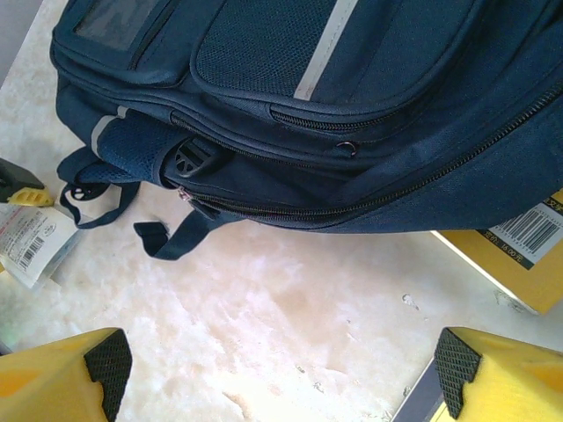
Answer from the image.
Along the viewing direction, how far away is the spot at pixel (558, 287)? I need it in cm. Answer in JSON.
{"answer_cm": 17.8}
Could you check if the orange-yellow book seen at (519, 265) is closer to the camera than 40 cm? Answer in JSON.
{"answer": true}
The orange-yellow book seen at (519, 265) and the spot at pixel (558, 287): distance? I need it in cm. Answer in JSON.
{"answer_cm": 2.0}
